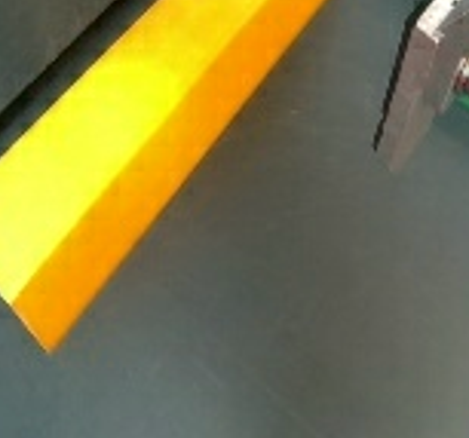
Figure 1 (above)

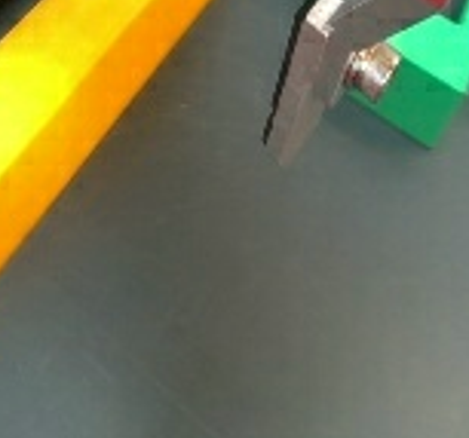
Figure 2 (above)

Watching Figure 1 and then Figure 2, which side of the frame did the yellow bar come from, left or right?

right

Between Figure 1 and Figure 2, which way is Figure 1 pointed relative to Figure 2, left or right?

left

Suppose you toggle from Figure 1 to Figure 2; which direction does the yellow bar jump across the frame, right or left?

left

